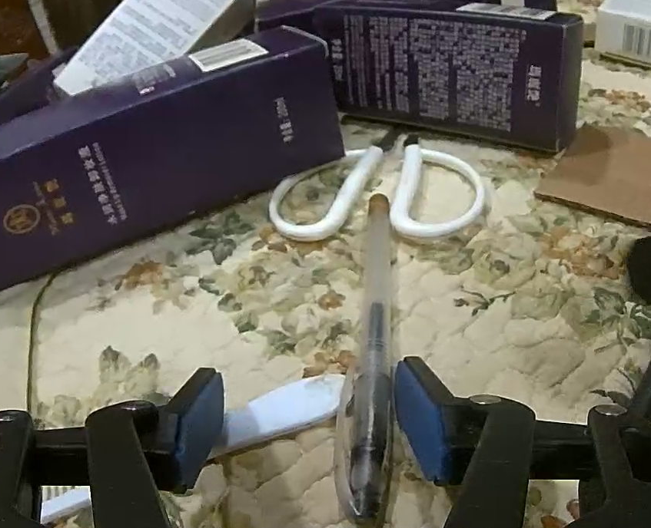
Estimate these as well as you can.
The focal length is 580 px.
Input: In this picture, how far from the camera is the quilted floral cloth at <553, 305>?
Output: Its depth is about 179 millimetres.
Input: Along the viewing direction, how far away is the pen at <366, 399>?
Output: Estimated at 156 millimetres.
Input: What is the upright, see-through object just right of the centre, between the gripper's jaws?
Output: It is a pen.
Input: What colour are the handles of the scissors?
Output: The scissors' handles are white.
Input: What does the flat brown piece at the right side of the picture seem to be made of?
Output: It seems to be made of cardboard.
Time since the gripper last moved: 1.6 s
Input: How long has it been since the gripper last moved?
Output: 1.6 seconds
